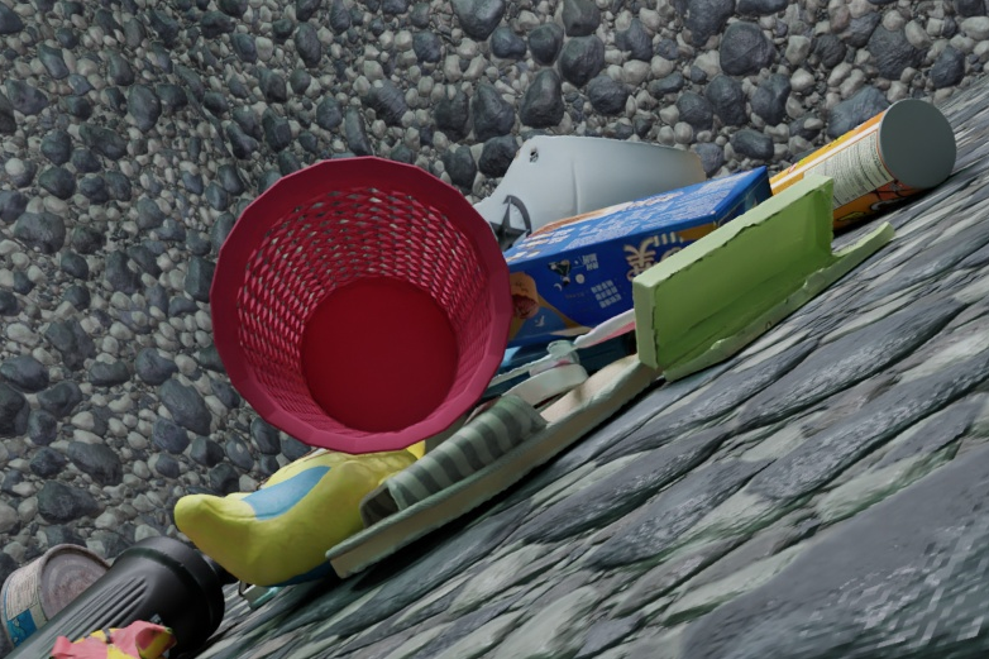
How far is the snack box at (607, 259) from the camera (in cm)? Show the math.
Opposite edges: (509, 270), (770, 195)
Real size across the view ~ 21.6 cm
Apparent size = sqrt((770 - 509)**2 + (270 - 195)**2) = 272 px
Focal length ~ 1160 px
Depth = focal length * real size / apparent size = 1160 * 21.6 / 272 = 92.1 cm
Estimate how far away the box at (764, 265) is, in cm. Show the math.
Opposite edges: (646, 366), (886, 222)
Real size across the view ~ 18.7 cm
Apparent size = sqrt((886 - 646)**2 + (366 - 222)**2) = 280 px
Depth = focal length * real size / apparent size = 1160 * 18.7 / 280 = 77.5 cm
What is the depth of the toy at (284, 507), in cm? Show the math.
Opposite edges: (177, 529), (424, 443)
Real size across the view ~ 19.3 cm
Apparent size = sqrt((424 - 177)**2 + (529 - 443)**2) = 262 px
Depth = focal length * real size / apparent size = 1160 * 19.3 / 262 = 85.5 cm
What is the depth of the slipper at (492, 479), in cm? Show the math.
Opposite edges: (337, 574), (648, 367)
Real size across the view ~ 24.4 cm
Apparent size = sqrt((648 - 337)**2 + (574 - 367)**2) = 374 px
Depth = focal length * real size / apparent size = 1160 * 24.4 / 374 = 75.7 cm
